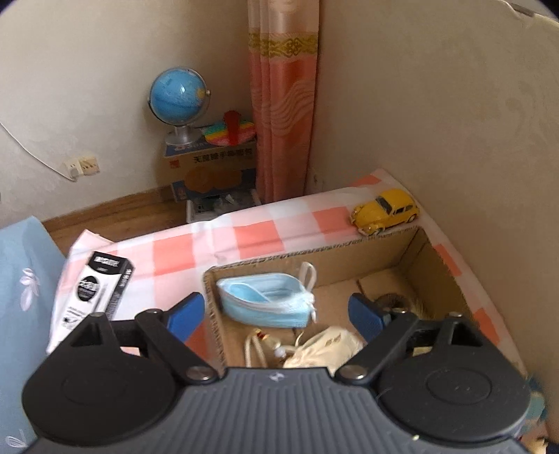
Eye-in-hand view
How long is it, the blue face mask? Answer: At full length, the blue face mask measures close to 0.081 metres.
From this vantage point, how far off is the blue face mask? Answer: The distance from the camera to the blue face mask is 0.213 metres.
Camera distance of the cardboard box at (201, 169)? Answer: The estimated depth of the cardboard box at (201, 169) from the camera is 0.879 metres.
